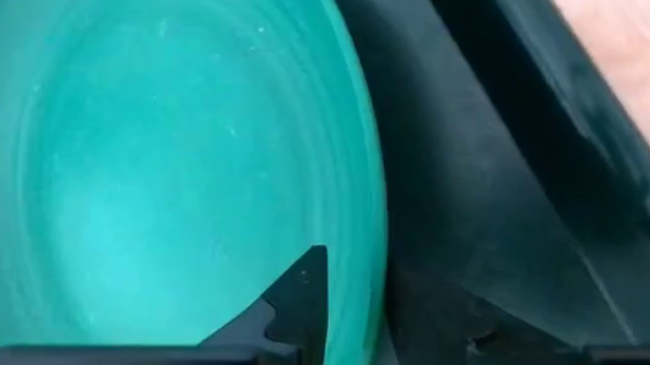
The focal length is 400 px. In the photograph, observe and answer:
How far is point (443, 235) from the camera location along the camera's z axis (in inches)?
4.89

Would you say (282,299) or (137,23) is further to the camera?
(137,23)

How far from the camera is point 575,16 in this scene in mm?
108

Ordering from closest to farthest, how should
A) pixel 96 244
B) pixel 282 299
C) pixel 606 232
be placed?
pixel 282 299, pixel 606 232, pixel 96 244

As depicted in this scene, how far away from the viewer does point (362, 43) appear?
13.5 centimetres

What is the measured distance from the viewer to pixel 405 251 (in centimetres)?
13.0

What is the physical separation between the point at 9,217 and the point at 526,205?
0.822 ft

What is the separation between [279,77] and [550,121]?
85 mm

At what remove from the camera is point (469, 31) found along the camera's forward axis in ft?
0.381

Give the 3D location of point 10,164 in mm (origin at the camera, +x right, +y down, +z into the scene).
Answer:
(-171, -10, 213)

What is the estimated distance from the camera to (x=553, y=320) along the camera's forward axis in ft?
0.362

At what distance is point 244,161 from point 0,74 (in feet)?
0.502

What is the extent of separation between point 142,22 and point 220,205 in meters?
0.087

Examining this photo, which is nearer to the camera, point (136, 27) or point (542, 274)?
point (542, 274)

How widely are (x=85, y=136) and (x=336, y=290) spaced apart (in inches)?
5.98

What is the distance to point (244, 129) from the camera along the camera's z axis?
14.9 centimetres

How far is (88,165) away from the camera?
0.637 feet

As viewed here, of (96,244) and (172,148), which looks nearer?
(172,148)

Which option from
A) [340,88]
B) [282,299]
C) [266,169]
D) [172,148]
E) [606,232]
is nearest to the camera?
[282,299]

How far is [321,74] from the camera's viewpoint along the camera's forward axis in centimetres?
12.7

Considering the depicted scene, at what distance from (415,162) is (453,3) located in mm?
48

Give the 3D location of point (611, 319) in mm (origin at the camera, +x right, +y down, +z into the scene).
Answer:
(76, 36, 104)

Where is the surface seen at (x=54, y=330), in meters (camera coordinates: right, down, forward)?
(-0.140, 0.077, 0.199)
